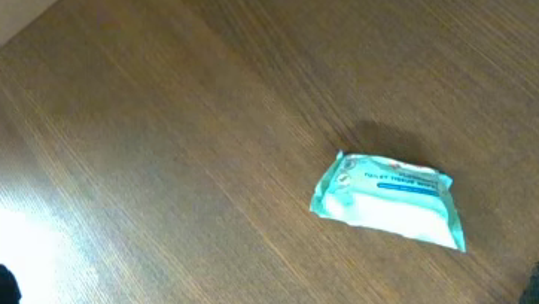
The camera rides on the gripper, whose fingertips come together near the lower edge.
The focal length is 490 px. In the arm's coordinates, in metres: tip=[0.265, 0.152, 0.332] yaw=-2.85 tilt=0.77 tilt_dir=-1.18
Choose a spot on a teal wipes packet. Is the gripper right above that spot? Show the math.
Teal wipes packet: pixel (384, 194)
Where the gripper would land: (322, 279)
Offset right in the picture ≈ 0.052 m
Offset up in the picture ≈ 0.066 m
Picture right, in the arm's axes = (cos(yaw), sin(yaw)) = (cos(-2.85), sin(-2.85)) = (-0.958, -0.287)
Picture up, in the arm's axes = (-sin(yaw), cos(yaw)) = (0.287, -0.958)
Move = offset right * picture right + offset up * picture up = 0.052 * (-0.958, -0.287) + 0.066 * (0.287, -0.958) = (-0.031, -0.078) m
Goal = tip + move = (0.265, 0.152) + (-0.031, -0.078) = (0.234, 0.074) m
Length of the move = sqrt((-0.031)^2 + (-0.078)^2) = 0.084 m
Lined up (within 0.02 m)? 0.084 >= 0.02, so no
